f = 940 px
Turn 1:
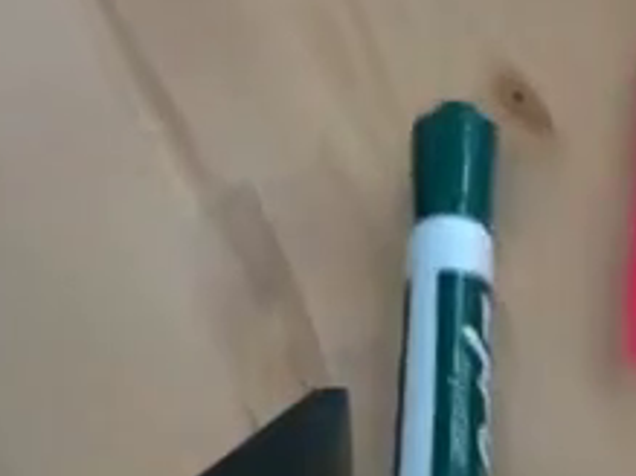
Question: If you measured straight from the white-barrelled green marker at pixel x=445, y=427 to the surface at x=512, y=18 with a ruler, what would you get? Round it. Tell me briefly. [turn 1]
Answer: About 10 centimetres.

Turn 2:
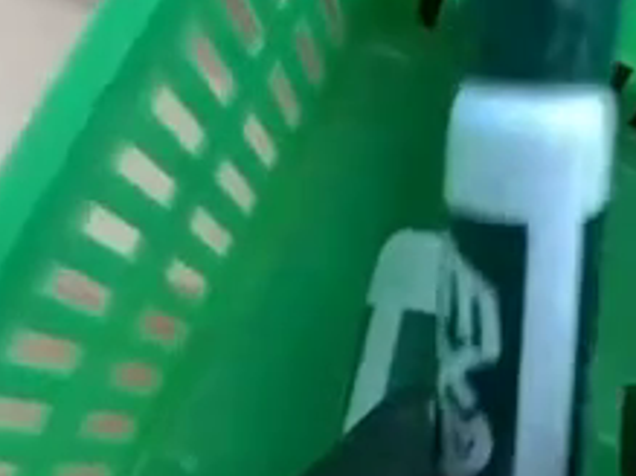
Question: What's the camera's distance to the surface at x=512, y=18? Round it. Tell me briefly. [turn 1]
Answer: 22 centimetres or so.

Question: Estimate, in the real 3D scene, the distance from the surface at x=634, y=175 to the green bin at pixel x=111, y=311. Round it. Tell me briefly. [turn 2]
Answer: About 8 centimetres.

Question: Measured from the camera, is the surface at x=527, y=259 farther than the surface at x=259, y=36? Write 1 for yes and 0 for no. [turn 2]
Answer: 0

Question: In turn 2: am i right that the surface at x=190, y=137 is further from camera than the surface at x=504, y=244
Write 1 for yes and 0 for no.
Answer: 1

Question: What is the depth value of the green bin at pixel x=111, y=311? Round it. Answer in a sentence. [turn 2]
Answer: I'd estimate 11 centimetres.

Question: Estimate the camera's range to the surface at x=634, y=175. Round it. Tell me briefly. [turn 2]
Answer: 14 centimetres, roughly.

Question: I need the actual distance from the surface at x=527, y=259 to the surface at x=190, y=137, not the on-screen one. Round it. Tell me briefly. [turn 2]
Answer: About 5 centimetres apart.

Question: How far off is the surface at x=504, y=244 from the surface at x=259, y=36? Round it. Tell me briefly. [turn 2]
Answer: Approximately 4 centimetres.

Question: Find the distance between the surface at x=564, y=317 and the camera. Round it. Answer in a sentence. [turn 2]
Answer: The surface at x=564, y=317 sits about 9 centimetres away.

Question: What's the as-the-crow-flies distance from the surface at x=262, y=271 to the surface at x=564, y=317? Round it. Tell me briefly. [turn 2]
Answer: Just about 6 centimetres.

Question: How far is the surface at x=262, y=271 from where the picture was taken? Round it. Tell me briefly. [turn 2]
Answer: 14 centimetres from the camera.

